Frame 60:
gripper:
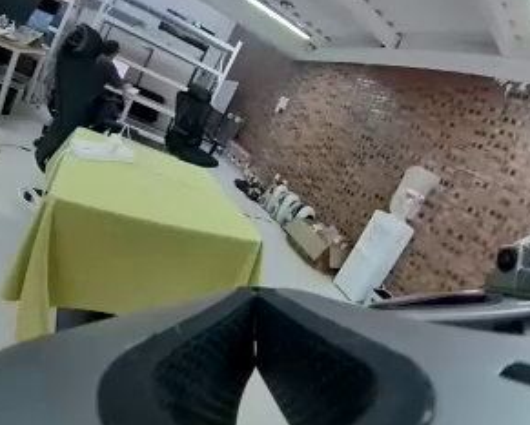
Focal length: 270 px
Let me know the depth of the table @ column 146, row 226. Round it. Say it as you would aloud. Sixty-four centimetres
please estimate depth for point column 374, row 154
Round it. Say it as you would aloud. Two hundred ninety-nine centimetres
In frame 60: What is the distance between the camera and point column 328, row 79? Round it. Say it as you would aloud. Three hundred eighty-seven centimetres
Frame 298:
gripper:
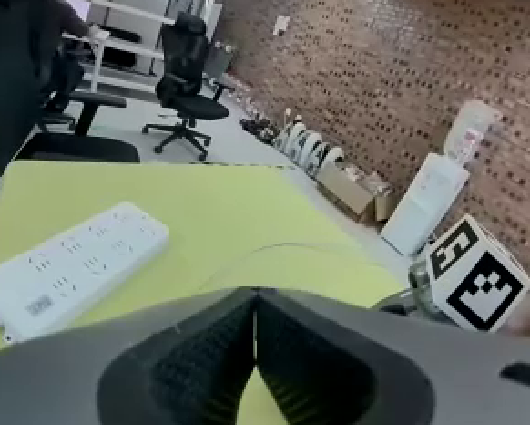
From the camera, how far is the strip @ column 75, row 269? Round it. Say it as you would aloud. Twenty-six centimetres
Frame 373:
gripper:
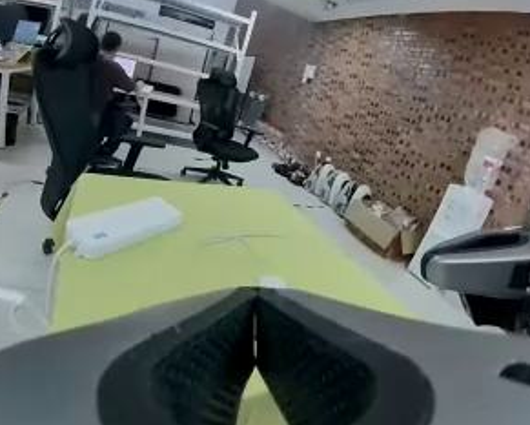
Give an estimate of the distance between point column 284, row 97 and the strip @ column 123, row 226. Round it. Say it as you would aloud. Four hundred eighty-one centimetres
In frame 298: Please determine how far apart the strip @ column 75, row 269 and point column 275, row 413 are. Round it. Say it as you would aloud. Twenty-five centimetres
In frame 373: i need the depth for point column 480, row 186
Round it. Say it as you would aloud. One hundred eighty-one centimetres
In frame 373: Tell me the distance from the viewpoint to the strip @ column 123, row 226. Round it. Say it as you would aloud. Forty-six centimetres
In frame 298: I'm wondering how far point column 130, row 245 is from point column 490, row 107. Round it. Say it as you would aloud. Two hundred sixty-two centimetres
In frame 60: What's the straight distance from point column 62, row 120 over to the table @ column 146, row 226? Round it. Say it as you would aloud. Ninety-five centimetres
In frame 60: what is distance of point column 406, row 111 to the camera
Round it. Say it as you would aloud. Two hundred seventy-two centimetres
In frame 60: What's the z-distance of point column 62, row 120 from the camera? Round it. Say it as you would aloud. One hundred nine centimetres
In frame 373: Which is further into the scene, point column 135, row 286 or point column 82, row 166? Point column 82, row 166
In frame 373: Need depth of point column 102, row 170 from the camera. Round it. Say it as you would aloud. One hundred twenty-four centimetres
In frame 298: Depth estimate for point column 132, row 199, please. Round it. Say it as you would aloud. Forty-two centimetres
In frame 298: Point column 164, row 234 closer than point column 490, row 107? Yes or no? Yes
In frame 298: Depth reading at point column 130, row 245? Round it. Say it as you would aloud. Thirty-two centimetres
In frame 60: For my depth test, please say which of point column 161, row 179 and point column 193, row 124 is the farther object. Point column 193, row 124
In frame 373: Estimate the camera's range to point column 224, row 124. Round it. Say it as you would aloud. Two hundred fifty-nine centimetres
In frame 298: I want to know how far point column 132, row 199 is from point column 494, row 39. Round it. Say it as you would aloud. Two hundred eighty-one centimetres
